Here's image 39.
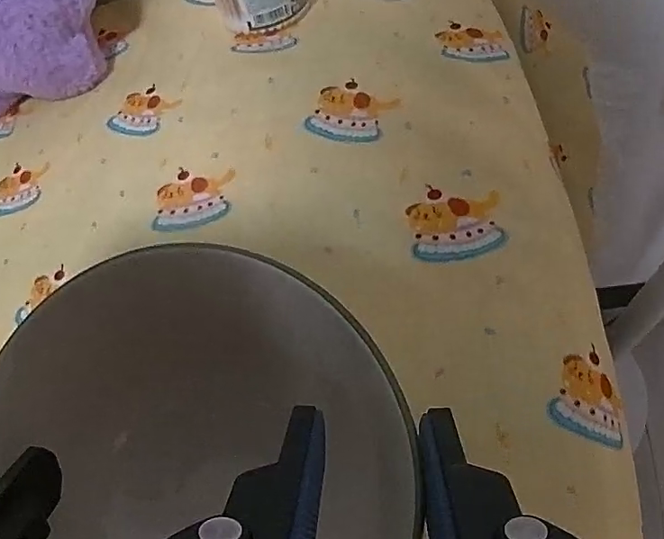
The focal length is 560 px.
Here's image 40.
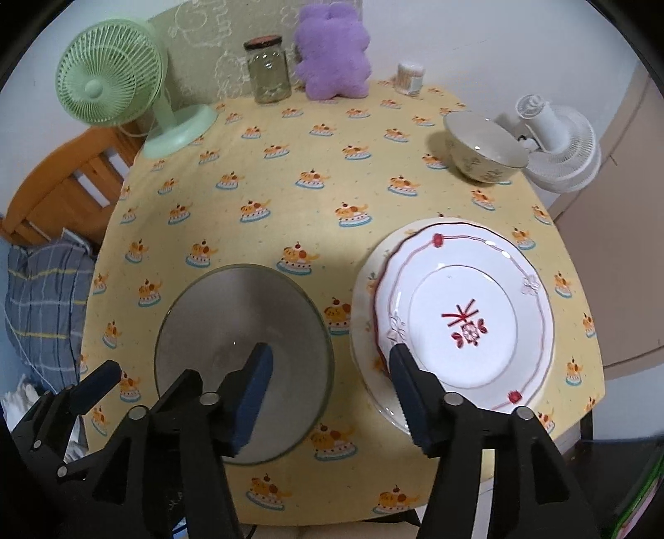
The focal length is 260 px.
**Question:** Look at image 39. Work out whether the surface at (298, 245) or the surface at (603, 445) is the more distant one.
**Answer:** the surface at (298, 245)

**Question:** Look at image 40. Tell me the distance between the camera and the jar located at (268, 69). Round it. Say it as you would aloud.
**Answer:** thirty-three centimetres

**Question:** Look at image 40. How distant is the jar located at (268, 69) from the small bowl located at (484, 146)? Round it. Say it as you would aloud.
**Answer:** thirty-eight centimetres

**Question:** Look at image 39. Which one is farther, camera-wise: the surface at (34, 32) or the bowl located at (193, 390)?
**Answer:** the surface at (34, 32)

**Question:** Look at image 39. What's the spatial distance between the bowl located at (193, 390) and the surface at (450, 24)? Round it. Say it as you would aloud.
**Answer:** twenty-three centimetres

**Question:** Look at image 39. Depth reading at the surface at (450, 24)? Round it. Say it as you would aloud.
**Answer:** twenty-eight centimetres

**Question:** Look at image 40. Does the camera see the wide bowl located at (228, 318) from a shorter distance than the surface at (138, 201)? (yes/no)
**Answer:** yes

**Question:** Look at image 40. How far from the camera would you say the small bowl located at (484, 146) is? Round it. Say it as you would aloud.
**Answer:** twenty-nine centimetres

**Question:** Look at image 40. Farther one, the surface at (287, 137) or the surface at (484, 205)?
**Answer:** the surface at (287, 137)

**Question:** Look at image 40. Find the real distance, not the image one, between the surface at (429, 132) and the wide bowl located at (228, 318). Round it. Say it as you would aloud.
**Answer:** forty-one centimetres

